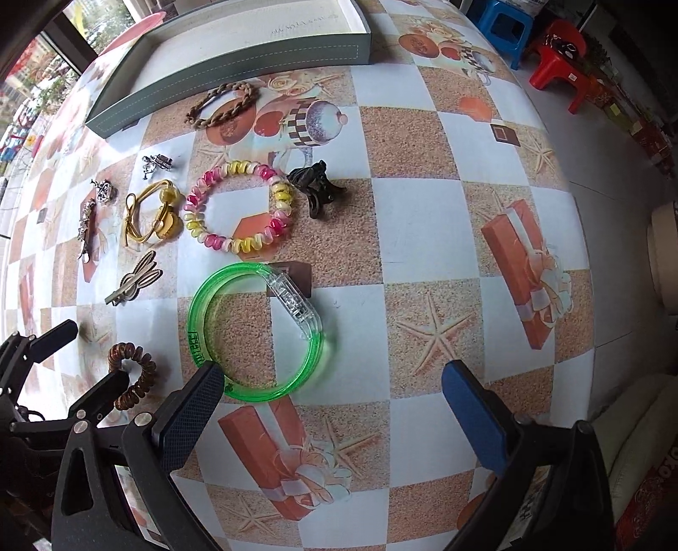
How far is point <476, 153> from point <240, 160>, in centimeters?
17.0 centimeters
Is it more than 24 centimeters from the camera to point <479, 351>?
no
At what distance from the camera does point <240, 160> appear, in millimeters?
155 millimeters
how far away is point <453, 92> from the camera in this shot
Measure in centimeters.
15.8 centimeters
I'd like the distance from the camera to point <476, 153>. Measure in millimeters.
152 millimeters
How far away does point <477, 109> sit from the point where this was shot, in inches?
6.1 inches
